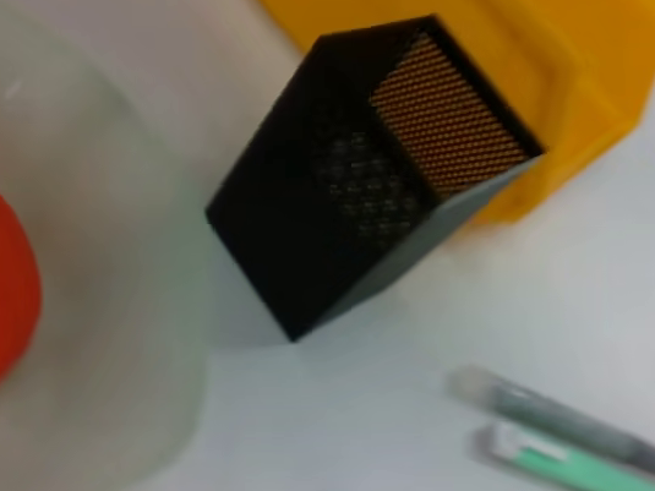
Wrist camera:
I'd like to know the distance between point 29,326 and the pen holder at 349,195. If something is missing from the image, reply "NOT_FOUND".
116 mm.
